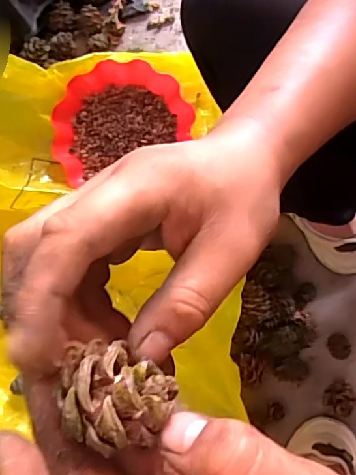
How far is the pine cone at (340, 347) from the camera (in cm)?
75.2
